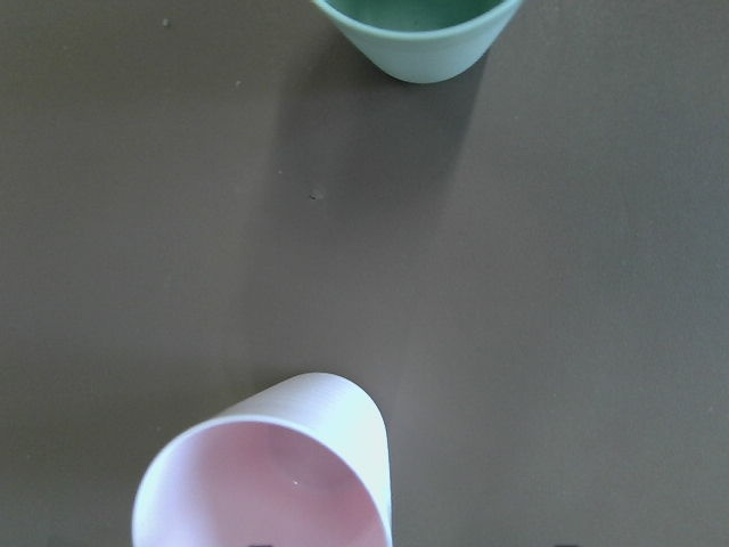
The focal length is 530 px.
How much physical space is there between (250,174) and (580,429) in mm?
174

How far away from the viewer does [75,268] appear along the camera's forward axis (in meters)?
0.24

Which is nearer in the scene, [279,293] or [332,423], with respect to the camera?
[332,423]

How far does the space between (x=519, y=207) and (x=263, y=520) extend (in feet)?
0.53

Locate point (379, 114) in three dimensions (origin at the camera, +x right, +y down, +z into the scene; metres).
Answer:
(0.006, -0.065, 0.217)

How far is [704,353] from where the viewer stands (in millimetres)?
206

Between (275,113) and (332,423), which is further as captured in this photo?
(275,113)

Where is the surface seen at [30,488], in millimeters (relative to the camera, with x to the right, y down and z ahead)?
(-163, 105, 255)

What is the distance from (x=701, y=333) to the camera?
205mm

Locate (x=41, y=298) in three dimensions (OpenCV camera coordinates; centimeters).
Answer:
(-15.2, 1.2, 24.6)

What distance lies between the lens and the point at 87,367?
245mm

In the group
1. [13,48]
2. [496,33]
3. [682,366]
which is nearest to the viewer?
[496,33]

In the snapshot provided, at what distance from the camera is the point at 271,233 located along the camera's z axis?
0.23 meters

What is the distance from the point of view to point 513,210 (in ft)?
0.70

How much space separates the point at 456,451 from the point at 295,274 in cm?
10.2

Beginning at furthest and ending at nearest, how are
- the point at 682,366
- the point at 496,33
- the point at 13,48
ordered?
the point at 13,48
the point at 682,366
the point at 496,33

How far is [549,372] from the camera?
215mm

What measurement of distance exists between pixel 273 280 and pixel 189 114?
0.08 metres

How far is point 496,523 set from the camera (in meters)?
0.22

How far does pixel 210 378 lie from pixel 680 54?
0.764 feet

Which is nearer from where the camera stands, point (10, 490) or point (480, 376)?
point (480, 376)

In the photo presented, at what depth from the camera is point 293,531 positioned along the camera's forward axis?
0.21 meters

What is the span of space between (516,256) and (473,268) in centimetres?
1.8
